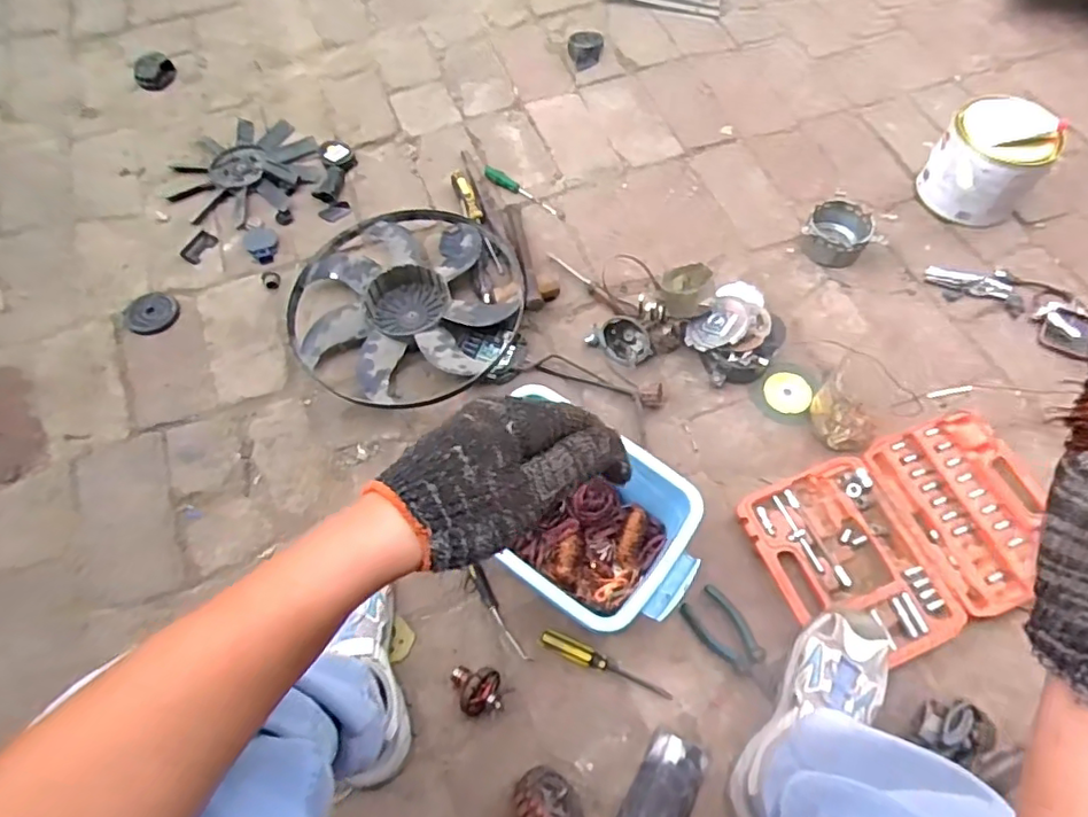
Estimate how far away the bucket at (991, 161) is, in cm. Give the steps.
Endpoints: (1032, 101), (945, 221)
True size ≈ 24.4 cm
Apparent size = √((1032 - 945)² + (221 - 101)²) = 148 px
Focal length ≈ 660 px
Depth = focal length × true size / apparent size = 660 × 24.4 / 148 = 108.8 cm
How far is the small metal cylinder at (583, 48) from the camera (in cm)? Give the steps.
Endpoints: (584, 30), (584, 70)
True size ≈ 8.0 cm
Apparent size = 70 - 30 = 40 px
Depth = focal length × true size / apparent size = 660 × 8.0 / 40 = 132.0 cm
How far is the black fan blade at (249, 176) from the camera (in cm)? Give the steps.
Endpoints: (174, 171), (315, 172)
True size ≈ 25.4 cm
Apparent size = √((315 - 174)² + (172 - 171)²) = 141 px
Depth = focal length × true size / apparent size = 660 × 25.4 / 141 = 118.9 cm
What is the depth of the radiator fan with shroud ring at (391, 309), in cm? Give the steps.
Endpoints: (285, 309), (525, 309)
True size ≈ 37.3 cm
Apparent size = 525 - 285 = 240 px
Depth = focal length × true size / apparent size = 660 × 37.3 / 240 = 102.6 cm
